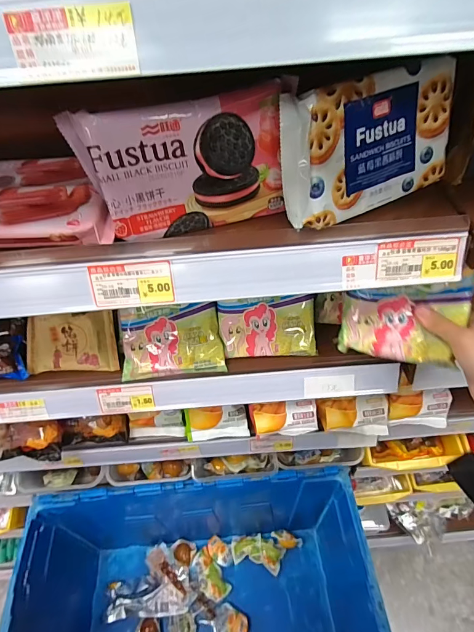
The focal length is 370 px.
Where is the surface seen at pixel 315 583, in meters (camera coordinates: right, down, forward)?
(0.170, 0.578, 0.803)

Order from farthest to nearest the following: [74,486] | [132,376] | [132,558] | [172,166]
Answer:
1. [132,558]
2. [74,486]
3. [132,376]
4. [172,166]

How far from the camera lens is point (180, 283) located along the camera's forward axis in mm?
324

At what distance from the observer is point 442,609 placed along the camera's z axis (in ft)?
3.628

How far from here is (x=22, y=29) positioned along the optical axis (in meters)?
0.188

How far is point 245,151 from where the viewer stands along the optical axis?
1.005ft

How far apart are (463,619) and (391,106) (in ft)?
4.711

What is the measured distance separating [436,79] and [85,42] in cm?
27.1

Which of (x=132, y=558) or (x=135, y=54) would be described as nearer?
(x=135, y=54)

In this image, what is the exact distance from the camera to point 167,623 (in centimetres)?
75.1

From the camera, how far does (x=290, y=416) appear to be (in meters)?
0.543

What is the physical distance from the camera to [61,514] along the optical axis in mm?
726

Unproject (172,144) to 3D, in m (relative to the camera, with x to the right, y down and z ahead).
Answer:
(-0.050, -0.132, 0.286)

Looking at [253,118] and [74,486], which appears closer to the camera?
[253,118]

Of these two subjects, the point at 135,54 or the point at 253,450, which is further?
the point at 253,450

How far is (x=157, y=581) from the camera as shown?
79.3 cm

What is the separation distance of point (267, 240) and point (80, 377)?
0.306m

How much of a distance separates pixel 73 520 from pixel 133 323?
1.759 ft

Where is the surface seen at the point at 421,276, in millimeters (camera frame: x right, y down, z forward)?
(161, -34, 325)

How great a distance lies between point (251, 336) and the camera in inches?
18.40

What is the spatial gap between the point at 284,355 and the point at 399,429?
0.248m

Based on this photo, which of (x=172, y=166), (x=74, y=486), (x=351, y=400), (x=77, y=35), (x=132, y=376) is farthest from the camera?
(x=74, y=486)

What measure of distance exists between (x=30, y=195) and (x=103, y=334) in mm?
198
